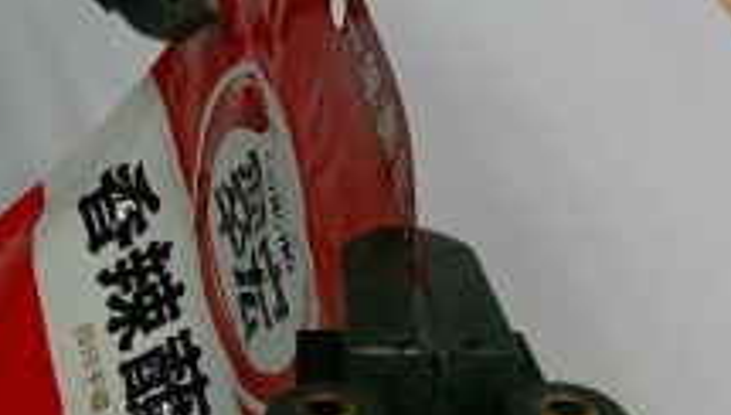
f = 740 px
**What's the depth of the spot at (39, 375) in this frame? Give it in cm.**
about 21.3 centimetres

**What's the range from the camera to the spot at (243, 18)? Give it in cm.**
about 17.1 centimetres

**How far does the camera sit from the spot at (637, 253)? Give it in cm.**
about 33.6 centimetres

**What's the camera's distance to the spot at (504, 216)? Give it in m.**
about 0.332 metres

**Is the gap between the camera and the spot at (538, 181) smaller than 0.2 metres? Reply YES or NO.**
NO

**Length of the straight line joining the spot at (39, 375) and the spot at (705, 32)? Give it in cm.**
about 38.7 centimetres

